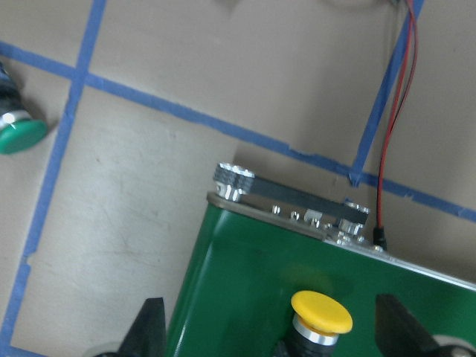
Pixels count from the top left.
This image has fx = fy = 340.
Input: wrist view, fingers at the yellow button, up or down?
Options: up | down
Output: down
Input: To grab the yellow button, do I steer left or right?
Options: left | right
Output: right
